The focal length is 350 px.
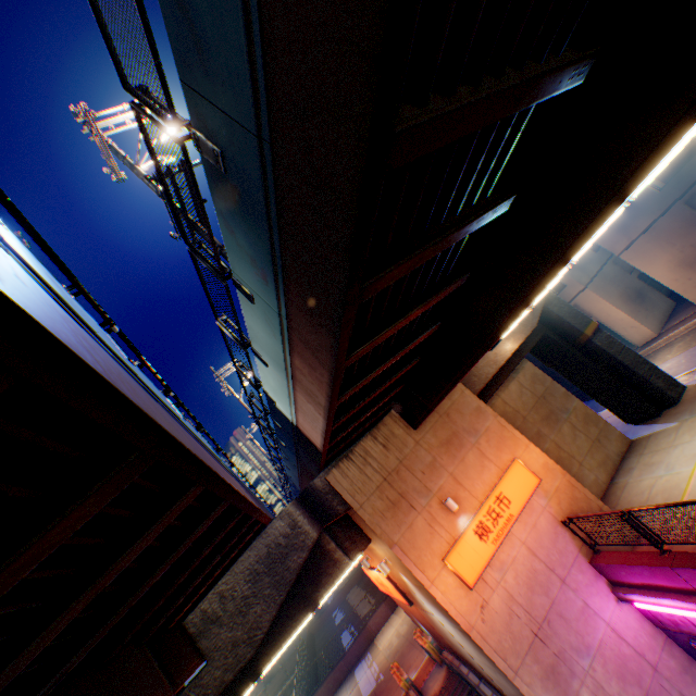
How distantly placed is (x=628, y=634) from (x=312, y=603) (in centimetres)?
963

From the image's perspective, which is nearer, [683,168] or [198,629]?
[198,629]

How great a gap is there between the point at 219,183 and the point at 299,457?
38.0 ft

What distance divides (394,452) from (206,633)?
7549 millimetres

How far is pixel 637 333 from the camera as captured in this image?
25875 mm

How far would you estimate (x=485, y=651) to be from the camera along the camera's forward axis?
32.4 feet

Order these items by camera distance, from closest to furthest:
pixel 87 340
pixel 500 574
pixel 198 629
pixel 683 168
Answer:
pixel 87 340 < pixel 198 629 < pixel 500 574 < pixel 683 168

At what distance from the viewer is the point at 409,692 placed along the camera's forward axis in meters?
14.2

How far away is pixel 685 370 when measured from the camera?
18.4 meters

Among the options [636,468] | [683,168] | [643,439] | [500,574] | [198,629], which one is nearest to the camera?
[198,629]

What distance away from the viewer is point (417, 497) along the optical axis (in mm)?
11773

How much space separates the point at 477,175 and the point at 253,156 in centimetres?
306

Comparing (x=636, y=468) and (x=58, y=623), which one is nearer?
(x=58, y=623)

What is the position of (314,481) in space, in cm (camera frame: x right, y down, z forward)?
(-115, 461, 1205)

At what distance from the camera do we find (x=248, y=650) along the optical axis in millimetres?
9672

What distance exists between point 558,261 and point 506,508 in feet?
31.2

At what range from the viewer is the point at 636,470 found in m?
14.6

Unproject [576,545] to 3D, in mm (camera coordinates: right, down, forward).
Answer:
(7585, 6540, 11531)

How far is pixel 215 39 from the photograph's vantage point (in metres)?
2.82

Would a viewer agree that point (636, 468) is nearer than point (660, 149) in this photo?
No

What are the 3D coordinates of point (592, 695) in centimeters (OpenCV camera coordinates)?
(677, 964, 966)

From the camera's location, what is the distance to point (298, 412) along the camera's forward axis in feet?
30.0

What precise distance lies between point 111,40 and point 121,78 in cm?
38
